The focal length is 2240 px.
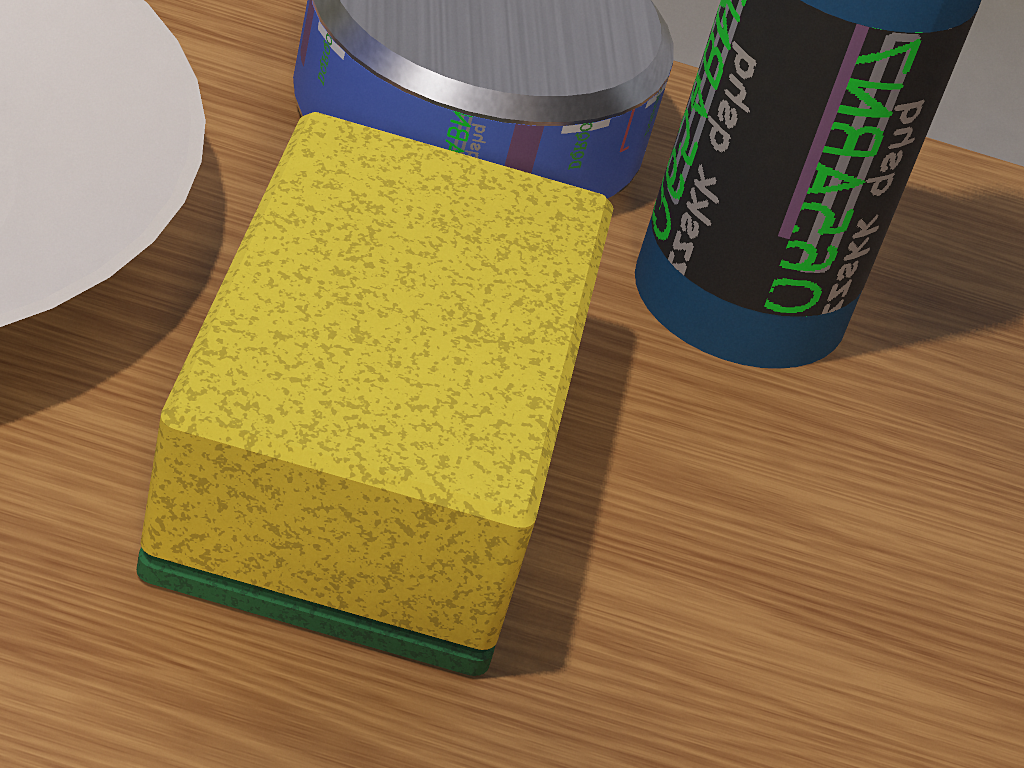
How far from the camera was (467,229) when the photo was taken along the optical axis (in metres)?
0.43

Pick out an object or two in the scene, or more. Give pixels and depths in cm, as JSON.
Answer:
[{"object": "can", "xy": [496, 79], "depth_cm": 48.6}]

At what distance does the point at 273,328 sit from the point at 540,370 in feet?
0.16

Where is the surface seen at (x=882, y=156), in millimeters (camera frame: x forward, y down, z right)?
(455, -46, 75)

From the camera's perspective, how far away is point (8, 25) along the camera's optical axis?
501mm

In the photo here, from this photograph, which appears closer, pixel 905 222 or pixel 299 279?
pixel 299 279

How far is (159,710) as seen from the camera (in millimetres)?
381

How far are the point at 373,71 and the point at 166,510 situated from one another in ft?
0.45

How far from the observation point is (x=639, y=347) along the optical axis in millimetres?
484

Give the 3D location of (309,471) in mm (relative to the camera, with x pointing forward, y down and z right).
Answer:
(377, 15, -34)

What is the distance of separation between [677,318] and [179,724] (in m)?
0.16

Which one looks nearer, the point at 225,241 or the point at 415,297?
the point at 415,297

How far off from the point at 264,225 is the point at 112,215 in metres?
0.05

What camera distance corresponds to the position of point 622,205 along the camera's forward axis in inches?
20.58

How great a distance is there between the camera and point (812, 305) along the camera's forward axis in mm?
478

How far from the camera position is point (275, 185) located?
0.43 metres

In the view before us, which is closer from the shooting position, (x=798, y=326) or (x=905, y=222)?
(x=798, y=326)

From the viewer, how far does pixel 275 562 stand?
1.285ft
